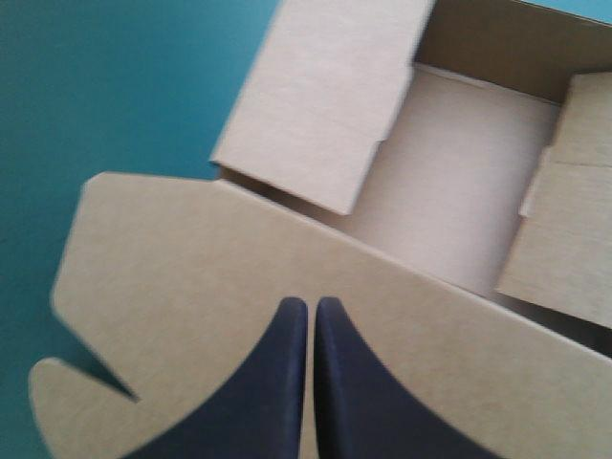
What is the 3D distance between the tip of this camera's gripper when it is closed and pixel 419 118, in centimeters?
33.1

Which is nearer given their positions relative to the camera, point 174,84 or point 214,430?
point 214,430

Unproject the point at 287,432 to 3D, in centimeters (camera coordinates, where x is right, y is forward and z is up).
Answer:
(-0.2, 6.6, -3.1)

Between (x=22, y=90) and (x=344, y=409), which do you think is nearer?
(x=344, y=409)

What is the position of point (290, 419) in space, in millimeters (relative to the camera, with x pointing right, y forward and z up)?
(-2, 70, -31)

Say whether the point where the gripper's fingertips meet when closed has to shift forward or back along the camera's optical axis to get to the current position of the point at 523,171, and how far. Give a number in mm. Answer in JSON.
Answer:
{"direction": "forward", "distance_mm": 269}

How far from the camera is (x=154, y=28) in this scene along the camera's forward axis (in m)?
0.491

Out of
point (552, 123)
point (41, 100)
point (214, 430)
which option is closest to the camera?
point (214, 430)

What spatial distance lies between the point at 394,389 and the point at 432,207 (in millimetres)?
333

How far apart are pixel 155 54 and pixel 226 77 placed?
0.274 feet

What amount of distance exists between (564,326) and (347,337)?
32.1 cm

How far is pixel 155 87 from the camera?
1.551 feet

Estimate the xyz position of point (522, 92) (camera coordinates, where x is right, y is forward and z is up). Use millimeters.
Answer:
(186, 408, 98)

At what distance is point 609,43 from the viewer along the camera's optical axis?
315mm

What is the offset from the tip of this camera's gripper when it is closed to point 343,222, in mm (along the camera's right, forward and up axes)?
(32, 283, 19)

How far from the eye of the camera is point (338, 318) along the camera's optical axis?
10.5 cm

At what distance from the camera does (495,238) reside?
1.252ft

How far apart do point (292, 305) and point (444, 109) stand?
1.132 feet

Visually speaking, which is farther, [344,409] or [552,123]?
[552,123]

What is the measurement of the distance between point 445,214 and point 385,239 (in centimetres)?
5.3

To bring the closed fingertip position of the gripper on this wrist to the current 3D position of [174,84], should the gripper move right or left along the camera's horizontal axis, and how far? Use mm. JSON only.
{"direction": "left", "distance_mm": 130}

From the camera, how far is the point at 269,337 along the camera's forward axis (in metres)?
0.097

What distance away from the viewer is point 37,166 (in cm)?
47.5

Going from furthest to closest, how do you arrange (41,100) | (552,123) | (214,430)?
(41,100), (552,123), (214,430)

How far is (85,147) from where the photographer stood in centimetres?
47.1

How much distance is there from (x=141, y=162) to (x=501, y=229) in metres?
0.328

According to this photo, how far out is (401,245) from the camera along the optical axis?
0.393m
